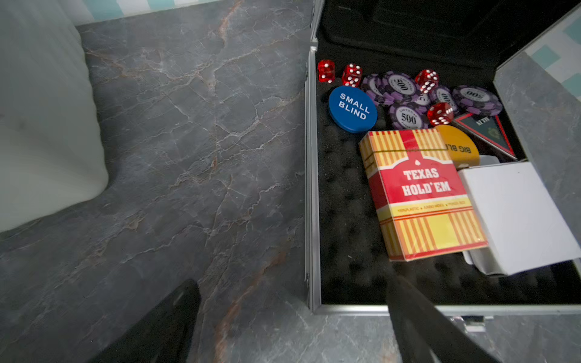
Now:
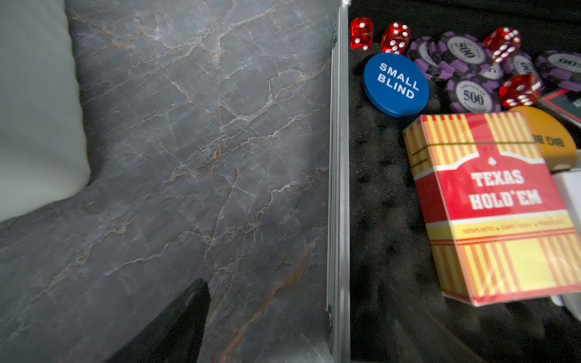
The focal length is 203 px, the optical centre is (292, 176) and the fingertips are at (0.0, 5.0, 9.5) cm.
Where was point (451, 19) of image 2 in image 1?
[390, 63]
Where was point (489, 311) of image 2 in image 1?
[423, 271]
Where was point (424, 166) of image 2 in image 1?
[372, 168]
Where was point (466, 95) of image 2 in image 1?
[403, 117]
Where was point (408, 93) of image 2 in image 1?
[362, 116]
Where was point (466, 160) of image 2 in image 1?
[399, 162]
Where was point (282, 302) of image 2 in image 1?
[270, 277]
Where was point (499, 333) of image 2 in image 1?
[430, 286]
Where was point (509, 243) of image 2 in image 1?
[429, 218]
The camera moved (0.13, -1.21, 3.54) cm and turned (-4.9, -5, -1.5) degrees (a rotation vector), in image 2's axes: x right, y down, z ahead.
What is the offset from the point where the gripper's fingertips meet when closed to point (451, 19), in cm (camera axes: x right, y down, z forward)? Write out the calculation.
Match in image 1: (390, 63)
Lens distortion: small
With the camera's turn undone = (390, 63) rotated by (4.9, 5, 1.5) degrees = (423, 36)
Parallax in x = 423 - 451 = -28 px
Pixels from centre = 423 - 292 = 131 px
Depth = (focal length * move right - pixels from centre * move ahead) / parallax = (203 * 0.13 - 131 * 3.54) / (-28) = (26.39 - 463.74) / (-28) = -437.35 / (-28) = 15.6 cm
Right of the camera: about 12.2 cm
Down from the camera: about -11.3 cm
Offset = (right, down, depth) - fingertips = (12.2, -11.3, 15.6) - (0.0, 5.0, 9.5) = (12.2, -16.3, 6.1) cm
Would closing now pinch that exact spot? no
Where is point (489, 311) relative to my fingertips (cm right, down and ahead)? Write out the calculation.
Match in image 1: (423, 271)
Lens distortion: small
With the camera's turn undone = (423, 271) rotated by (4.9, 5, 1.5) degrees = (442, 259)
Parallax in y = 259 - 311 = -52 px
Pixels from centre = 259 - 176 = 83 px
Depth = (focal length * move down - pixels from centre * move ahead) / parallax = (203 * (-1.21) - 83 * 3.54) / (-52) = (-245.63 - 293.82) / (-52) = -539.45 / (-52) = 10.4 cm
Right of the camera: about 10.1 cm
Down from the camera: about 6.5 cm
Offset = (right, down, depth) - fingertips = (10.1, 6.5, 10.4) - (0.0, 5.0, 9.5) = (10.1, 1.5, 0.9) cm
Would closing now pinch that exact spot? no
